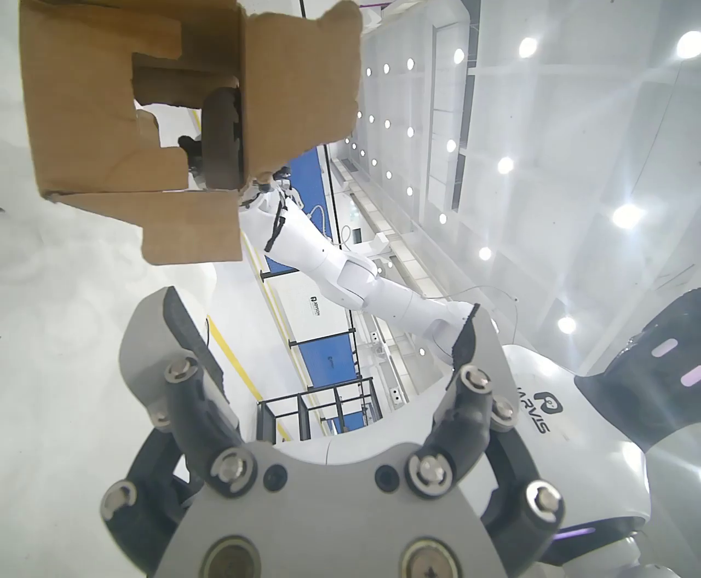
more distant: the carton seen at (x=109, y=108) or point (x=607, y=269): Point (x=607, y=269)
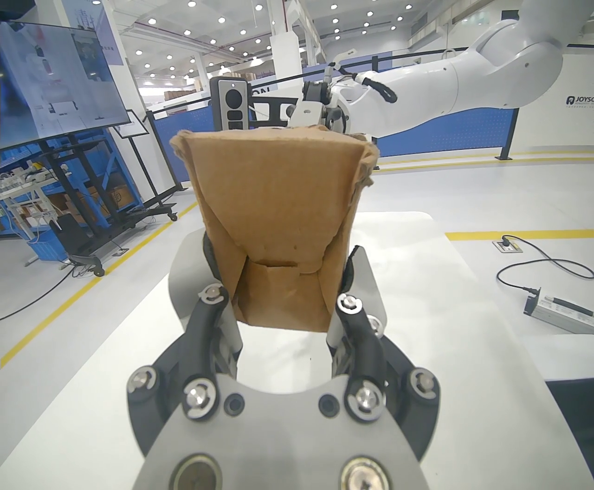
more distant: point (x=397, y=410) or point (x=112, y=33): Point (x=112, y=33)
